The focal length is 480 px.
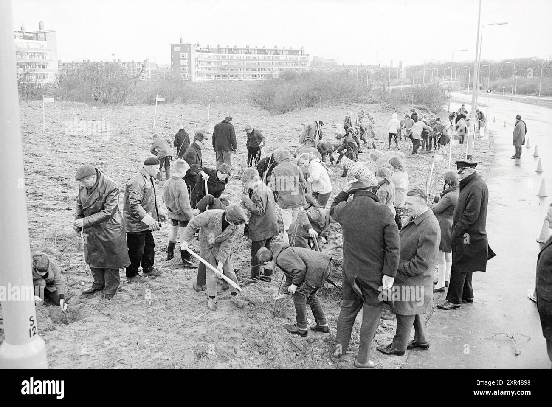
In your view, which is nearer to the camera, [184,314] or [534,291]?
[184,314]

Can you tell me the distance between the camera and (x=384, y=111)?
39.7 metres

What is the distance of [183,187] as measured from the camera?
7.27 m

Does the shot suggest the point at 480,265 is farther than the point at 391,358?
Yes

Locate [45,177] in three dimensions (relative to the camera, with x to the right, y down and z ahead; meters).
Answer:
(-5.80, -0.65, 12.09)

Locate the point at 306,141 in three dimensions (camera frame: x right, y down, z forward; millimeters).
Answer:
(671, -1360, 10617)

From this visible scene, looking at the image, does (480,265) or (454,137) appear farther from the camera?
(454,137)

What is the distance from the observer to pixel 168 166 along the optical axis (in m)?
13.0

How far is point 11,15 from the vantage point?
3.61m

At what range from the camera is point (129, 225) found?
6.67 metres

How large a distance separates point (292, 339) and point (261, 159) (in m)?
5.22

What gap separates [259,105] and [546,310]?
51598 millimetres

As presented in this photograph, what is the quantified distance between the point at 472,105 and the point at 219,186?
1881 centimetres

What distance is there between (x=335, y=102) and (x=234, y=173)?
31.6m

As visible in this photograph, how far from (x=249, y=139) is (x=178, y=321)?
8620 millimetres

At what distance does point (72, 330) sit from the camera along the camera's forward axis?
5.47 metres

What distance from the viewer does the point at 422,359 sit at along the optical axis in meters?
5.36

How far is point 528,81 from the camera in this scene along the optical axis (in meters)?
64.5

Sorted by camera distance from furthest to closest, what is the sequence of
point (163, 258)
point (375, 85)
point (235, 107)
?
1. point (375, 85)
2. point (235, 107)
3. point (163, 258)

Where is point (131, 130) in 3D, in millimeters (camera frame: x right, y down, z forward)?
(-5764, -2920, 19219)

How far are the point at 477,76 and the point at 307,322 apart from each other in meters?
21.1

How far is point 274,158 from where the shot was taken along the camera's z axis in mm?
8359
